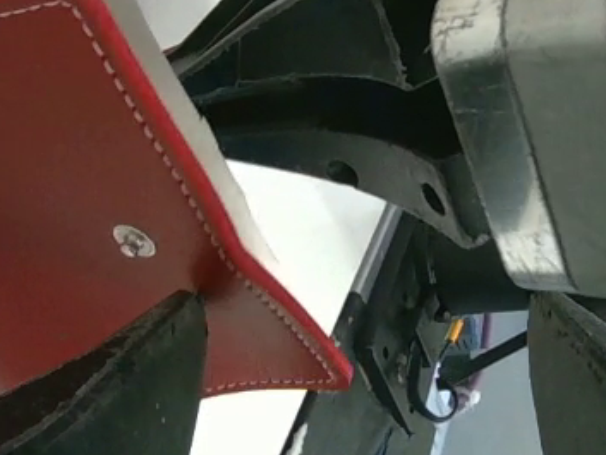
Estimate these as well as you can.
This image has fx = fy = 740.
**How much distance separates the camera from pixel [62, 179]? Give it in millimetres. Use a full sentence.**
From where the picture was taken, pixel [62, 179] is about 131 millimetres away.

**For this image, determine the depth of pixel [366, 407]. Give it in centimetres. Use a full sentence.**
The depth of pixel [366, 407] is 34.9 centimetres.

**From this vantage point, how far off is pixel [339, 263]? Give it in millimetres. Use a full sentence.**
The depth of pixel [339, 263] is 345 millimetres.

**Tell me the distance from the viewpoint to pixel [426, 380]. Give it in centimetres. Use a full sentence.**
Pixel [426, 380] is at a depth of 39.7 centimetres.

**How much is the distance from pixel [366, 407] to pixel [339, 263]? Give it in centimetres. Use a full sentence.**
The distance of pixel [366, 407] from pixel [339, 263] is about 6.9 centimetres.

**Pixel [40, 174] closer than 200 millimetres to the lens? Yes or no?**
Yes.

